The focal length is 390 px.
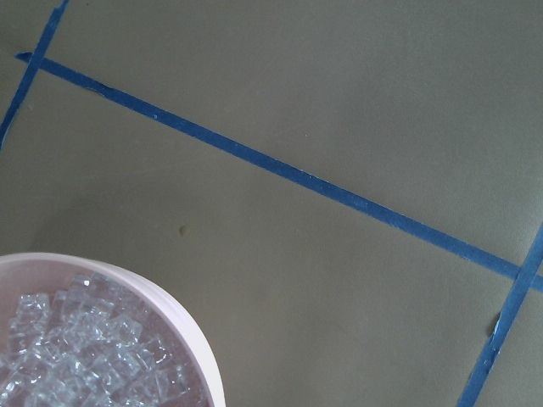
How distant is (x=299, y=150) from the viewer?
28.8cm

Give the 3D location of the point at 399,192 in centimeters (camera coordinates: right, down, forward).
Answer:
(9.0, -0.7, 27.9)

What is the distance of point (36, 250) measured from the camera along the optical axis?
31.0cm

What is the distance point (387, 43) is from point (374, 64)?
17mm

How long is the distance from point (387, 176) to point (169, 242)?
0.552 feet

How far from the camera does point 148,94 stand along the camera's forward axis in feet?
1.00

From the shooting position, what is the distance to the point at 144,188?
301 millimetres

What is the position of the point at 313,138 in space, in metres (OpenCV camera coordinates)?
(0.030, -0.047, 0.288)

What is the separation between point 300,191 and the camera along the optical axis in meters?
0.29

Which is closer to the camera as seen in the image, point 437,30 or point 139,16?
point 437,30

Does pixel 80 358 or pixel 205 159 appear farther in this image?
pixel 205 159

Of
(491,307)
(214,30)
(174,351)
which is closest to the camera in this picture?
(174,351)

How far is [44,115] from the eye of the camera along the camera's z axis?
0.31 meters

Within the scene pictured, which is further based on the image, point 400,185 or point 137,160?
point 137,160

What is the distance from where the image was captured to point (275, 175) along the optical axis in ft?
0.95

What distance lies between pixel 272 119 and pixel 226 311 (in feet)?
0.48

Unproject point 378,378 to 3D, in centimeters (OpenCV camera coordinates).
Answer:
(7.5, 12.4, 27.5)

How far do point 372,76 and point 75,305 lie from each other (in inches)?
10.21

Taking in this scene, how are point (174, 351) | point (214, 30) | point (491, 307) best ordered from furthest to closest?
point (214, 30), point (491, 307), point (174, 351)

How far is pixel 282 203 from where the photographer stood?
0.29 m

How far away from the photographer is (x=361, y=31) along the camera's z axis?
0.29 meters

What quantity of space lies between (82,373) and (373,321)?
7.73 inches

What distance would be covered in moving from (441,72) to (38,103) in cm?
31.1
